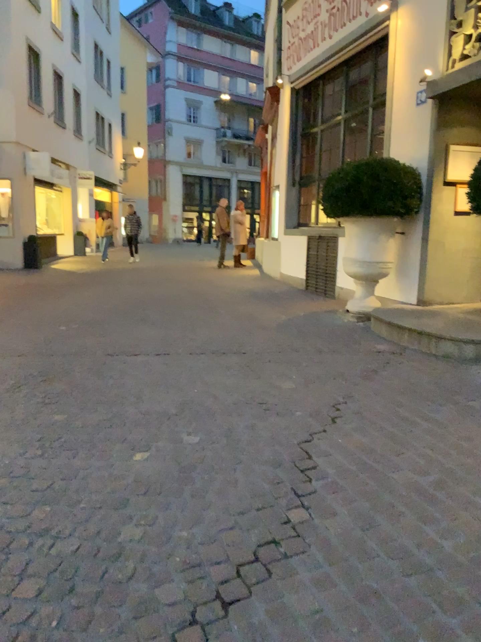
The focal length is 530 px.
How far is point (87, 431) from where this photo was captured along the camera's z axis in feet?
10.7

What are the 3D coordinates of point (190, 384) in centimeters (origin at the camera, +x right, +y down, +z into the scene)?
(-37, 52, 401)

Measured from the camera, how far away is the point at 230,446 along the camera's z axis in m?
2.94

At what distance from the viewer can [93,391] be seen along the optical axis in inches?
156

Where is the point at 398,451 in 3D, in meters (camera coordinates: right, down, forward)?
(0.83, 0.72, 2.78)

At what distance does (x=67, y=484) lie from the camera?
2641 mm

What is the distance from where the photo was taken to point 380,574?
73.5 inches

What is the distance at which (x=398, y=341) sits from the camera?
189 inches

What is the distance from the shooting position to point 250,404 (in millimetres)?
3561

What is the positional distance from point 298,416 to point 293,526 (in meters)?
1.16

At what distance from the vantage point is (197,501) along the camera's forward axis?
241 centimetres

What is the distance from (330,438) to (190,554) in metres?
1.17

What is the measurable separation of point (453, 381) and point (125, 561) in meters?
2.67

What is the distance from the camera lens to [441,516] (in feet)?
7.16

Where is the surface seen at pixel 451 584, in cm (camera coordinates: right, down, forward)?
(71, 91, 179)

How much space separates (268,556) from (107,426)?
161 cm

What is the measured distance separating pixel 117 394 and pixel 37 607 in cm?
211

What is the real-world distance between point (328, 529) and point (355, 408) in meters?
1.31
